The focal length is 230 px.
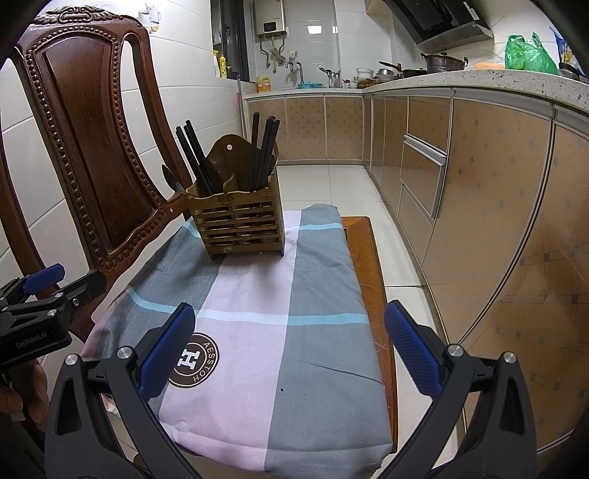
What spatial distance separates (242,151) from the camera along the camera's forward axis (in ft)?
1.130

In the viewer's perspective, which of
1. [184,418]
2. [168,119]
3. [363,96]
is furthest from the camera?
[363,96]

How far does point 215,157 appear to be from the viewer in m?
0.349

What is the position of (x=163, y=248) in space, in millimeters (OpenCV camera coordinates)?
(-261, 20, 409)

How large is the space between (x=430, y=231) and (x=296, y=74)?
235.2 cm

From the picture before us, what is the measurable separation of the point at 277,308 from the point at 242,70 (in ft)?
8.865

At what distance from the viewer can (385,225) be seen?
1.226 metres

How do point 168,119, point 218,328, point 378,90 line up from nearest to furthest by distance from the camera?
point 218,328 → point 168,119 → point 378,90

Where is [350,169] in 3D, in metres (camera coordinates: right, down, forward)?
(0.566, -0.667, 2.061)

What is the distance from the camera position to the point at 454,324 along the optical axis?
52.1 cm

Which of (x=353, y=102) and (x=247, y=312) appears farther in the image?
(x=353, y=102)

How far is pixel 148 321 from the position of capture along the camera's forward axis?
0.281m

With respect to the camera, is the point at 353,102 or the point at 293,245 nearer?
the point at 293,245

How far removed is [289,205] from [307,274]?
121.6 centimetres

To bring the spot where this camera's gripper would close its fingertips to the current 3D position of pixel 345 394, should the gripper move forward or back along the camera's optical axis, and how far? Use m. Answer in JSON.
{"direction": "forward", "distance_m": 0.048}

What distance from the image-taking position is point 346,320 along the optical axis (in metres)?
0.253

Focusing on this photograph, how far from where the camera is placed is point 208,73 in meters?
1.166

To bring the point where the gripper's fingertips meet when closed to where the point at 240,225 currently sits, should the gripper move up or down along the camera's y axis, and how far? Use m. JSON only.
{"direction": "up", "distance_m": 0.058}

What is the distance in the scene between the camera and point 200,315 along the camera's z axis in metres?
0.290

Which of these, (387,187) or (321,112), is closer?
(387,187)

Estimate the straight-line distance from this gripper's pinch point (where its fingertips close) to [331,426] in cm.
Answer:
14.2

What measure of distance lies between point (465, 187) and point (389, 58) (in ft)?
6.872

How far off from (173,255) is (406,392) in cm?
70.9

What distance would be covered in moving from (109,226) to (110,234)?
0.047ft

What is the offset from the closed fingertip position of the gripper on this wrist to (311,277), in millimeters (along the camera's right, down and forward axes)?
(29, 20, 198)

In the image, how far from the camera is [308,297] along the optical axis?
298mm

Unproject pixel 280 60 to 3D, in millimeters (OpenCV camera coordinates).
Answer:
(-125, -2065, 2033)
